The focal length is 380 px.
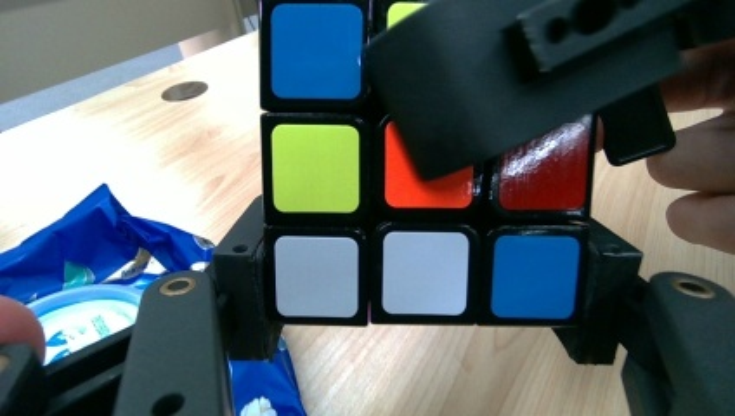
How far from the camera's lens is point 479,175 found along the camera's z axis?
7.0 centimetres

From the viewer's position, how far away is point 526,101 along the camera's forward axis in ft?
0.209

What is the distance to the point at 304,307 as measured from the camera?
75 mm

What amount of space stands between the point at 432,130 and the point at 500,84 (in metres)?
0.014

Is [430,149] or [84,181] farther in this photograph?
[84,181]

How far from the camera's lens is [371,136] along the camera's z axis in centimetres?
6.9

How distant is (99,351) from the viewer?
0.065m

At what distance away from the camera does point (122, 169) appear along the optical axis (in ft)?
0.990

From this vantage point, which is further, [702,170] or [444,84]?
[702,170]

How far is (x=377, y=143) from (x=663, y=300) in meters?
0.056

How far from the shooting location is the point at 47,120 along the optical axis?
0.373m

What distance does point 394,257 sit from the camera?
71mm

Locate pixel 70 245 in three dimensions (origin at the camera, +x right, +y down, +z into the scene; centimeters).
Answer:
(-15.9, 2.1, 20.0)

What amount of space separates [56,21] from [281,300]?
5.335 feet

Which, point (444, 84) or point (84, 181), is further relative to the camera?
point (84, 181)

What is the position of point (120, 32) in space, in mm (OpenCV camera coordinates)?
(-897, -642, 1365)

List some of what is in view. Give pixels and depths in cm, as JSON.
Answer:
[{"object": "cube", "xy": [425, 182], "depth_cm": 7.0}, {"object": "bag", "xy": [77, 267], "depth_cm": 20.3}]

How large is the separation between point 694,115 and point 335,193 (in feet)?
1.261
